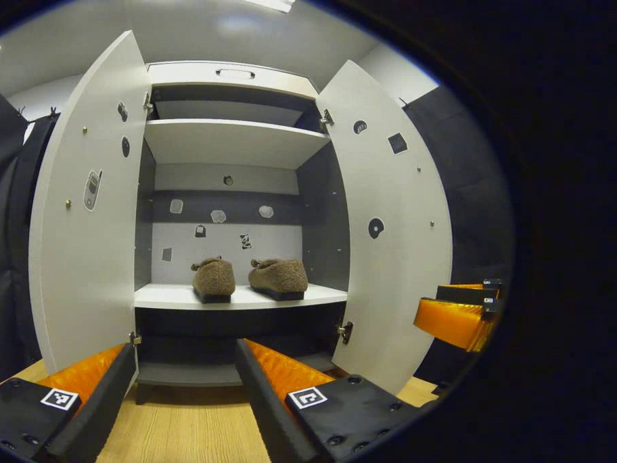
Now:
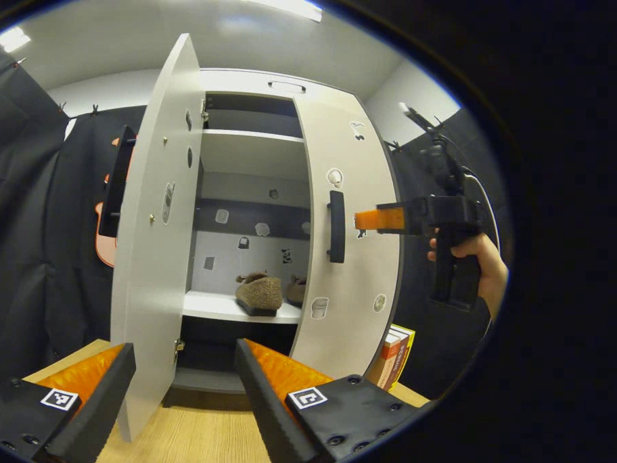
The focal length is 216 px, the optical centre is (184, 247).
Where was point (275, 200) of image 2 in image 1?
[230, 186]
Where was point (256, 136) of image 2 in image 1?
[202, 122]
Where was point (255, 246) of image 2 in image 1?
[212, 234]
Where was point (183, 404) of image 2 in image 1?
[156, 400]
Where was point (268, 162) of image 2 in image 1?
[219, 149]
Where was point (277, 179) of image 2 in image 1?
[231, 166]
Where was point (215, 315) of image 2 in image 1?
[169, 305]
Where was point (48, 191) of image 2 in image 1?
[8, 196]
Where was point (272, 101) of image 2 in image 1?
[222, 88]
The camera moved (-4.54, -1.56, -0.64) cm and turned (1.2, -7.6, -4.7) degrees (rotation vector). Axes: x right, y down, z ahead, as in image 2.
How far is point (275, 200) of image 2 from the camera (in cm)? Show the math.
Same point in image 1: (230, 186)
Lens distortion: too large to triangulate
Estimated depth ≈ 65.2 cm
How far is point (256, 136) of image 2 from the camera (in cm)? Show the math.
Same point in image 1: (202, 122)
Lens distortion: too large to triangulate
Estimated depth ≈ 42.2 cm
